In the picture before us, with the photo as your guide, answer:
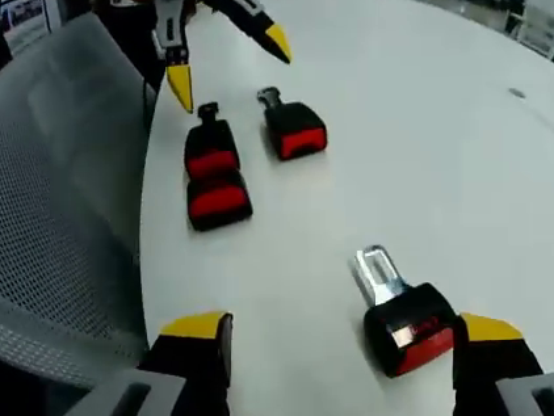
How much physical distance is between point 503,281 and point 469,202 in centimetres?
8.5

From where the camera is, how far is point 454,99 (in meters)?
0.331

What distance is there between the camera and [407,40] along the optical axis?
1.715 ft

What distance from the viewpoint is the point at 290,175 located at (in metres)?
0.262

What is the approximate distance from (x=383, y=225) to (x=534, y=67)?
0.774 m

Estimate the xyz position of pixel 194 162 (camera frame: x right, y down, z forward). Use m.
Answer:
(-0.076, -0.040, 0.243)

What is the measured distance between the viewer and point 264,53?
490 mm

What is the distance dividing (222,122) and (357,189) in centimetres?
15.7

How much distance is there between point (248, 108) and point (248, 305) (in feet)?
0.843

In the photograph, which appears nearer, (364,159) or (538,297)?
(538,297)

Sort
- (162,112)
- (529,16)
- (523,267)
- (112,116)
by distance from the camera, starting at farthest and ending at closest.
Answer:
1. (529,16)
2. (162,112)
3. (112,116)
4. (523,267)

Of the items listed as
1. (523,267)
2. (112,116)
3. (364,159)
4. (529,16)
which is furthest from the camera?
(529,16)

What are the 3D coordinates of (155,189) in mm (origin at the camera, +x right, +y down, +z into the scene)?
(-127, -16, 270)

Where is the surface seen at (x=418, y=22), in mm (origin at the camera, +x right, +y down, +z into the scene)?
(425, -589, 654)

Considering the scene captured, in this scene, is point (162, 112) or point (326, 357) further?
point (162, 112)

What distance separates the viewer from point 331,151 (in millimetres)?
277

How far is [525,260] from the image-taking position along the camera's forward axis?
0.165m

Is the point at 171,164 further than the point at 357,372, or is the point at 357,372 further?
the point at 171,164

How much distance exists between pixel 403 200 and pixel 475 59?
20.44 inches

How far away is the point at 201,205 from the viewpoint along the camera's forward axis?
0.696 ft

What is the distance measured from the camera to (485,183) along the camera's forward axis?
225 millimetres

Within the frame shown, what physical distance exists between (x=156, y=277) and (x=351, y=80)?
0.368m

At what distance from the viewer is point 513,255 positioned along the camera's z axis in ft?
0.561
